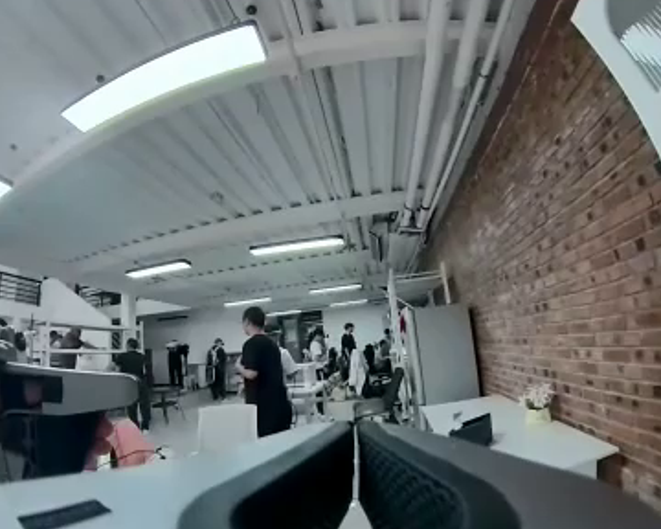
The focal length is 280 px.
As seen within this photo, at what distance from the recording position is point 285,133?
84.84 inches

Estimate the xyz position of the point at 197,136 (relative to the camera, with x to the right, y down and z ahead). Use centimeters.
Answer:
(-106.6, -101.8, 204.3)

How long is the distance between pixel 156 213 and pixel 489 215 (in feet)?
11.264

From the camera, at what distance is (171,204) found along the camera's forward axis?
293.1cm

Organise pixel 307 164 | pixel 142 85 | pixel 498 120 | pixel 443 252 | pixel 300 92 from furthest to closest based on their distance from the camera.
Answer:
pixel 443 252, pixel 307 164, pixel 300 92, pixel 498 120, pixel 142 85

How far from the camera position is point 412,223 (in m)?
3.113

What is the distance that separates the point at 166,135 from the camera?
1957mm

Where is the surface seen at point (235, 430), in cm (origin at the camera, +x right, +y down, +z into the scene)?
(-69.3, 115.6, 172.5)

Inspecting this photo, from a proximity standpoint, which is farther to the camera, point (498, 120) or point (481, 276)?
point (481, 276)

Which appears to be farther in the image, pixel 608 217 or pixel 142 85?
pixel 142 85

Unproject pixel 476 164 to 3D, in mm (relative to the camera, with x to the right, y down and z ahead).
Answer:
(1039, -747, 1796)

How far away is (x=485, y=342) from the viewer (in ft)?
6.449

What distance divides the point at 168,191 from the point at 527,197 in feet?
10.182

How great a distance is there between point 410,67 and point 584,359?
1.934 meters

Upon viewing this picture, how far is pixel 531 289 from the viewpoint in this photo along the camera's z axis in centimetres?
125.2

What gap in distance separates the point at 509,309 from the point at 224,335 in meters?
4.133

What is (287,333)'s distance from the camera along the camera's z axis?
4344 mm

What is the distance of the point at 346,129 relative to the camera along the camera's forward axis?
2.165 meters

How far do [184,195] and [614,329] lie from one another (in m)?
3.470

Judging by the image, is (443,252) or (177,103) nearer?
(177,103)

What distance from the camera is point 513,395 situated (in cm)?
147.6

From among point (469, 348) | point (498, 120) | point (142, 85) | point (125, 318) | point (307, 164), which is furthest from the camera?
point (125, 318)

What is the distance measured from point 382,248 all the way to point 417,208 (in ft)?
3.639
